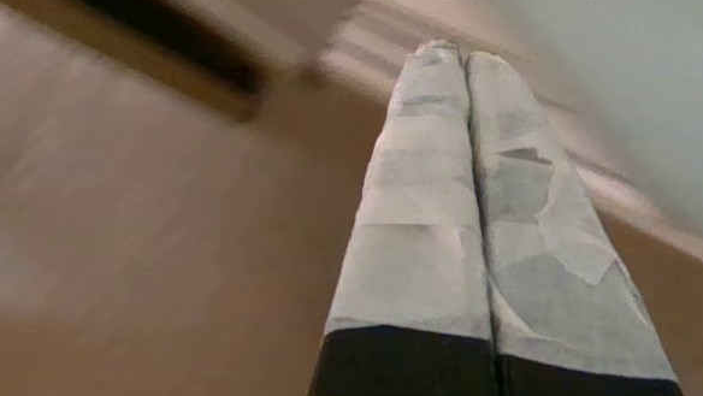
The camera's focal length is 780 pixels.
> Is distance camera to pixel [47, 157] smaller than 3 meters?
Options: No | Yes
Yes
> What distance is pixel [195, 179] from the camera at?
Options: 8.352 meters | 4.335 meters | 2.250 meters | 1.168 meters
1.168 meters
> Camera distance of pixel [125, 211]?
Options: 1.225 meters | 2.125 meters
1.225 meters
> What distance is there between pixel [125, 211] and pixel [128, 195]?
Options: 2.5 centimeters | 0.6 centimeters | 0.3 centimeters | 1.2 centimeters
2.5 centimeters
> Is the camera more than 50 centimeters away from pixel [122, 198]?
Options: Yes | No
Yes
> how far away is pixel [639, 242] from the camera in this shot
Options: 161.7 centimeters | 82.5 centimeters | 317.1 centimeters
82.5 centimeters
